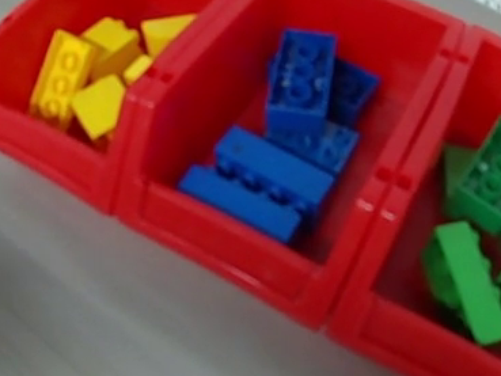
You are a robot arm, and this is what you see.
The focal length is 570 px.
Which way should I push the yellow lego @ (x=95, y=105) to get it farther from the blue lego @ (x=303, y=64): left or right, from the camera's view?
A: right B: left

B: left

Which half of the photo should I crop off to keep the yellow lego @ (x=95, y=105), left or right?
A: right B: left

A: right

